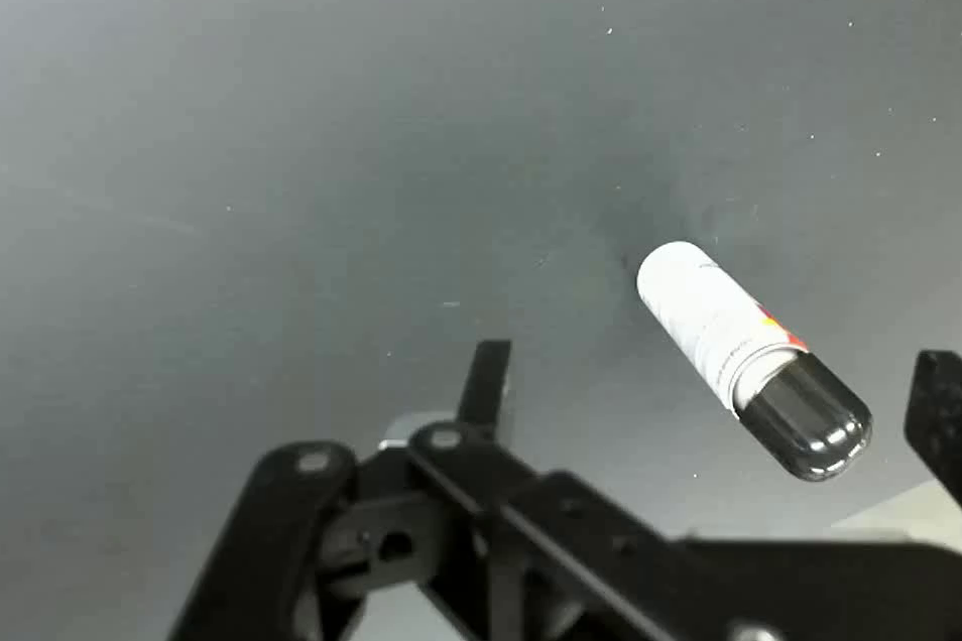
Before the grasp: does the black lid fit within a 1.2 in grip aperture?
No

At what distance from the camera does the black lid appear? Report lengths in inches. A rough figure will do.
14

